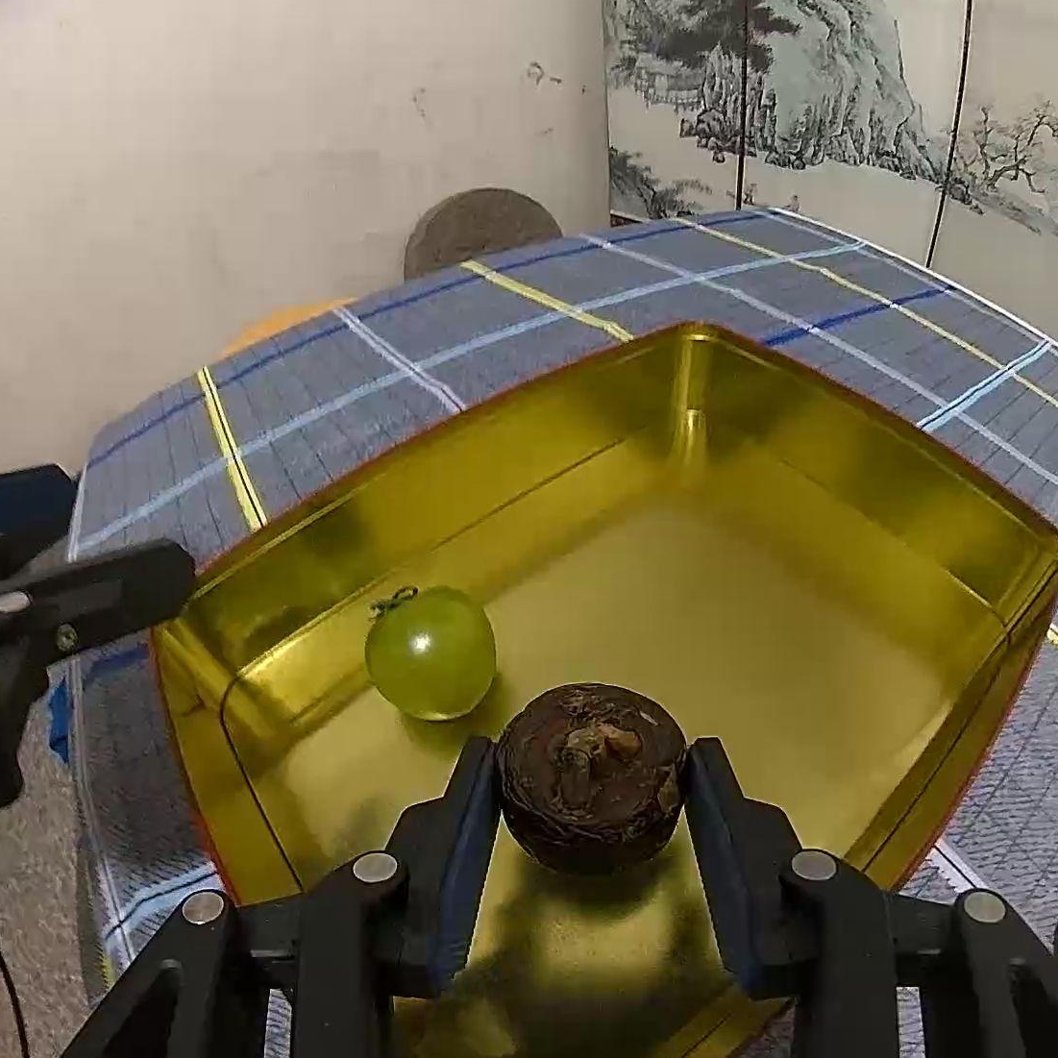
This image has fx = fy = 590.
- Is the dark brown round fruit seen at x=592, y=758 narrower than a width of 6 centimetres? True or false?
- True
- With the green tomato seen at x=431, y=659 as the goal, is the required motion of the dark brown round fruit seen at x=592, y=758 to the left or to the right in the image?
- Left
